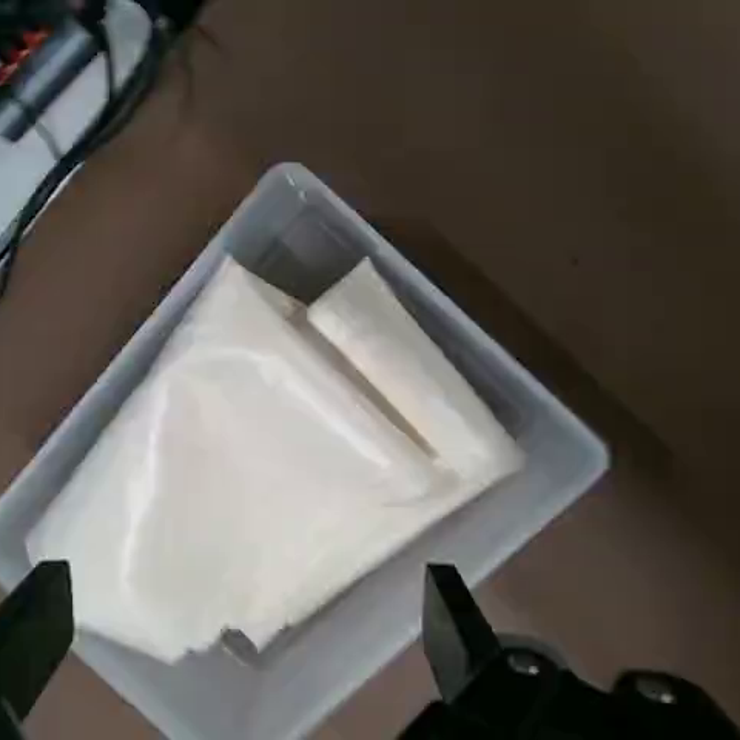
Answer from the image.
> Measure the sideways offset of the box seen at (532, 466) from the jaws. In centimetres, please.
right 16.1
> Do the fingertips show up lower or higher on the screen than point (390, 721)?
Higher
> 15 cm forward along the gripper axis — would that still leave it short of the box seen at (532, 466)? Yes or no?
Yes
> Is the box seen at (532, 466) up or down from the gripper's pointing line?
down
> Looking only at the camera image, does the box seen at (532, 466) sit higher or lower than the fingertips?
Higher
